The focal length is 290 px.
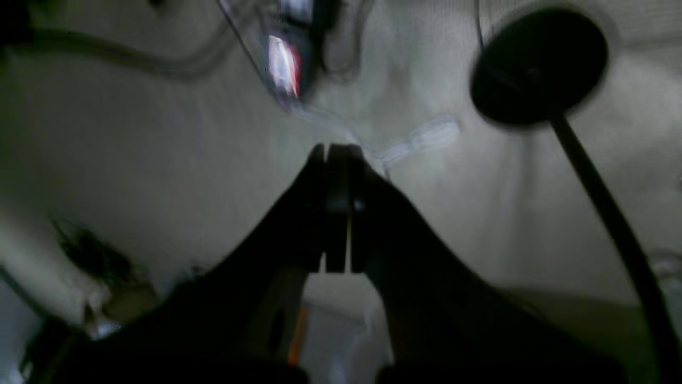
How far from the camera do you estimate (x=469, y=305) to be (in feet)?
0.180
